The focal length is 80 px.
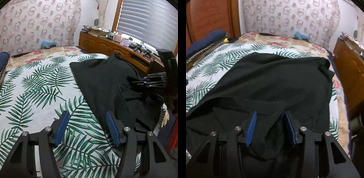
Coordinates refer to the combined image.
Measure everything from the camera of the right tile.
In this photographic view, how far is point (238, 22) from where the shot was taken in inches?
58.46

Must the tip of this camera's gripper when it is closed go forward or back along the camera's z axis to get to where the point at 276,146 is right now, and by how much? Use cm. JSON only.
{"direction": "back", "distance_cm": 3.0}

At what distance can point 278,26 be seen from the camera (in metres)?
1.58

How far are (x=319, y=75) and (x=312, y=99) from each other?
82 millimetres

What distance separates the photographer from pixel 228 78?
177 millimetres

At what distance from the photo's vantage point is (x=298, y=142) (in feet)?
0.20

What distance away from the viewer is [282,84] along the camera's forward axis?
161 millimetres

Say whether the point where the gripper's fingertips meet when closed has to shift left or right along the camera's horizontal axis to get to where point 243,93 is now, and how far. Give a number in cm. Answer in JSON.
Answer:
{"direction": "left", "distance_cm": 5.2}

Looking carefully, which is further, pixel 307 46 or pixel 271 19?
pixel 271 19

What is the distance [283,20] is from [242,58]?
191.1cm

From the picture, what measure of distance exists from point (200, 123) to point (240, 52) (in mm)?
287

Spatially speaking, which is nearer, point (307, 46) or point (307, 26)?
point (307, 46)

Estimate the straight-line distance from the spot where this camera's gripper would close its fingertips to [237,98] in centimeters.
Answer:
6.5

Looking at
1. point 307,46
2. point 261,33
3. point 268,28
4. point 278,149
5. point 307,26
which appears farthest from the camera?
point 268,28

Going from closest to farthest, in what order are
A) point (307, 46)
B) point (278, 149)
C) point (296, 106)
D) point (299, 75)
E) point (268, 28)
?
point (278, 149)
point (296, 106)
point (299, 75)
point (307, 46)
point (268, 28)

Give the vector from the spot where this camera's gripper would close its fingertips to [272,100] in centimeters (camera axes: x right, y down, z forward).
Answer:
(0.3, -2.0, 1.7)

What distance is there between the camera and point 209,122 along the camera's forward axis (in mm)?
112

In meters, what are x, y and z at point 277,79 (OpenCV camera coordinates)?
(0.005, -0.019, 0.167)

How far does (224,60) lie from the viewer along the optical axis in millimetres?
265

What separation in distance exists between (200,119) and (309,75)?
25.8 centimetres

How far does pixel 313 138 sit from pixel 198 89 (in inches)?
11.38

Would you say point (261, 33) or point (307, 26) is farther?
point (307, 26)

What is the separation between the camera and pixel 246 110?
13.1 centimetres

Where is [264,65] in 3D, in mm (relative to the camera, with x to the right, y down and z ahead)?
(-22, -53, 183)

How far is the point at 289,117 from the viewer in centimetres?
9.8

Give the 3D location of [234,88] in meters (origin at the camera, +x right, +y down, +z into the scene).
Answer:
(-0.080, -0.002, 0.155)

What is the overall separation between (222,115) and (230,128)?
0.03 meters
